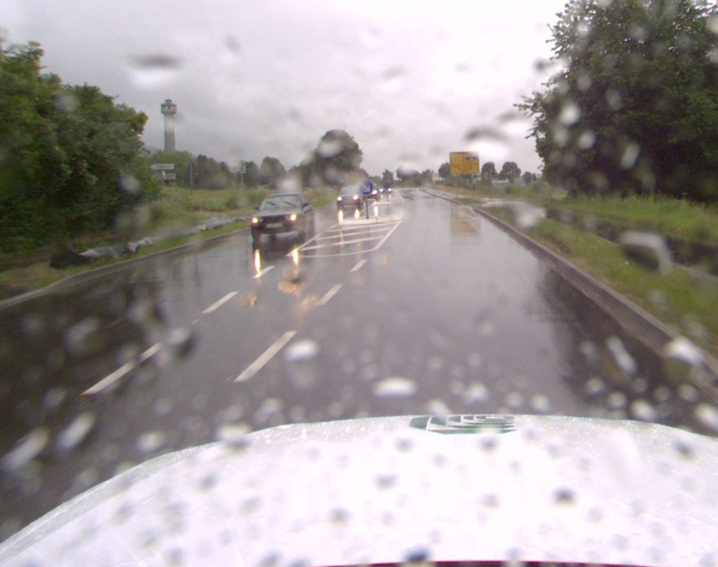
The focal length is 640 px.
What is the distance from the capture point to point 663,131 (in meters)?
32.9

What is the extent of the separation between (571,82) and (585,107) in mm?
1649

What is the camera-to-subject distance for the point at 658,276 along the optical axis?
845 cm

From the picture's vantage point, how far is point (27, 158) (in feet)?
51.4

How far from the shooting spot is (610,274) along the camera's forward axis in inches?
350

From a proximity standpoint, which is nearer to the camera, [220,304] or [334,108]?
[220,304]

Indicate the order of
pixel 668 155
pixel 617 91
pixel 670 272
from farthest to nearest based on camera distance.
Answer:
pixel 668 155
pixel 617 91
pixel 670 272

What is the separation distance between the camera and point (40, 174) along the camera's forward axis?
57.4 ft

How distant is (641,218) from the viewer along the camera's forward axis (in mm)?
18994

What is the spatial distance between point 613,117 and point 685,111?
3.38 m

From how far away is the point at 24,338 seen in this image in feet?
56.3

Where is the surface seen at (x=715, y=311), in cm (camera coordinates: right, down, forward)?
(360, 29, 614)

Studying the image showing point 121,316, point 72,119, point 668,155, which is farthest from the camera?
point 668,155

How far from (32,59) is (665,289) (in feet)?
47.2

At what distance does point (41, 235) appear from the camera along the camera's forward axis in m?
18.3

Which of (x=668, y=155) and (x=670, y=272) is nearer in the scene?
(x=670, y=272)

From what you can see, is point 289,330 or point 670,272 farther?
point 670,272

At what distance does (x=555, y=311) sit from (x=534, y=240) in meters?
7.04

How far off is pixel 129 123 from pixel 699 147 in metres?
28.9

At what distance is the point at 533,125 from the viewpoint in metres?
36.0

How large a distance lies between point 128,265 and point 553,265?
9601mm

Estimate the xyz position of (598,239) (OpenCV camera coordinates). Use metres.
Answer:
(5.26, -0.90, 13.41)

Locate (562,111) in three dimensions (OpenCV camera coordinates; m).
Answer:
(11.90, -9.79, 35.02)
